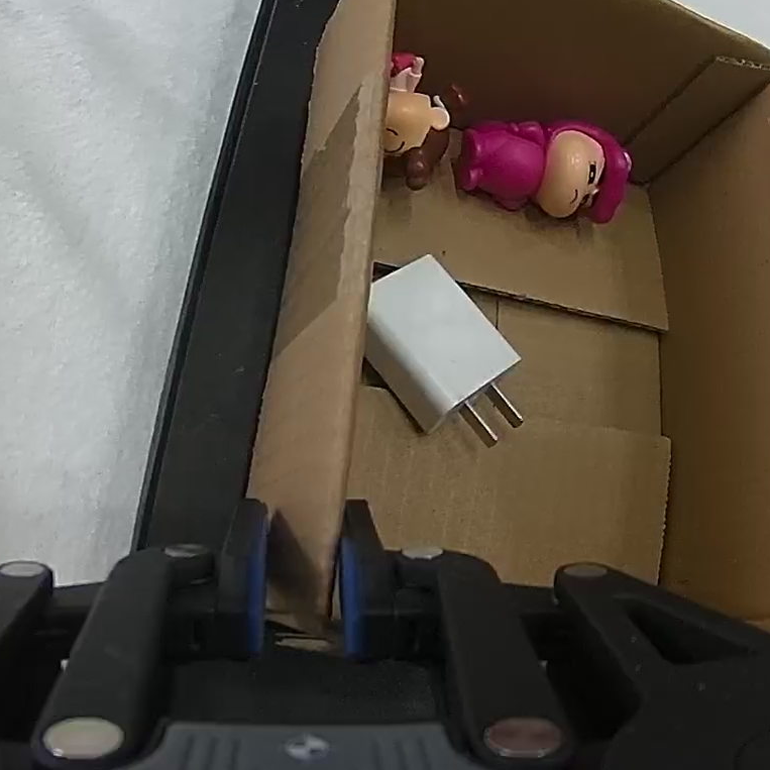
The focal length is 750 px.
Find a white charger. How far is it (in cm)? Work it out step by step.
Location: (437, 353)
Edges: (393, 397), (486, 318)
Apparent span = √((486 − 393)² + (397 − 318)²) = 122 px
Physical span ≈ 3.6 cm
Depth = focal length × physical span ÷ apparent span = 750 × 3.6 ÷ 122 = 22.1 cm
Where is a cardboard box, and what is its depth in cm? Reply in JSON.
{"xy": [757, 372], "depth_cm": 19.9}
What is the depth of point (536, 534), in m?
0.218
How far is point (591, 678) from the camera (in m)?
0.076
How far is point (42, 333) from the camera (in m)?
0.216
